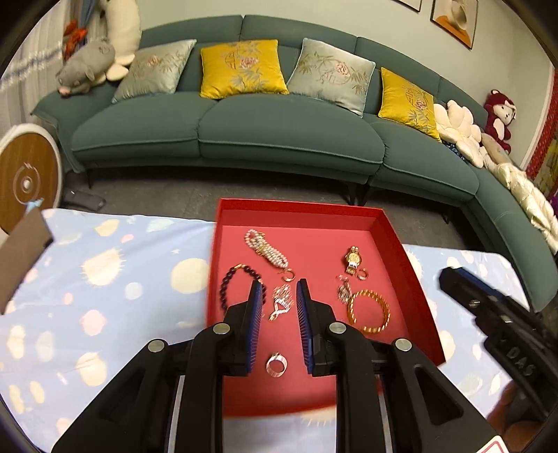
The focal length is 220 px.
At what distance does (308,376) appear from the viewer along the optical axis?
0.183 meters

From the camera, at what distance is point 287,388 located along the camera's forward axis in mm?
173

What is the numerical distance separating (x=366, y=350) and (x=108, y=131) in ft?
3.366

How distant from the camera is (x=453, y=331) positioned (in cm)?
22.5

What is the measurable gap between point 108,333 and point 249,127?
70.4cm

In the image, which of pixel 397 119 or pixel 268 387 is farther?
pixel 397 119

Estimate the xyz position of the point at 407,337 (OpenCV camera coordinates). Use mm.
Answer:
(164, 133, 219)

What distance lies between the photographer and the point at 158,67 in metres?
0.719

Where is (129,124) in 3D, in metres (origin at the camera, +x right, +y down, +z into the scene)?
(-0.598, -0.436, 0.618)

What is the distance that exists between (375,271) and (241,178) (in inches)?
35.14

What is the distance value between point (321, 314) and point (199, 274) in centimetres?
19.4

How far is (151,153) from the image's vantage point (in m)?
0.678

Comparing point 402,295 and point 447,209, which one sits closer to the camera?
point 402,295

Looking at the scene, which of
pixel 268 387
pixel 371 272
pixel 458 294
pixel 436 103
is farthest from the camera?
pixel 436 103

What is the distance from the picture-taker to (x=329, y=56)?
0.813 m

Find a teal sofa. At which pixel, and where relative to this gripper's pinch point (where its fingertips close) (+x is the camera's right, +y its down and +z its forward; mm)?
[286,132], offset (22, -384, 555)

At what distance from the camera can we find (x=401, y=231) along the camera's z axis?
3.133 feet

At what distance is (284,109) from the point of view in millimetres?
744
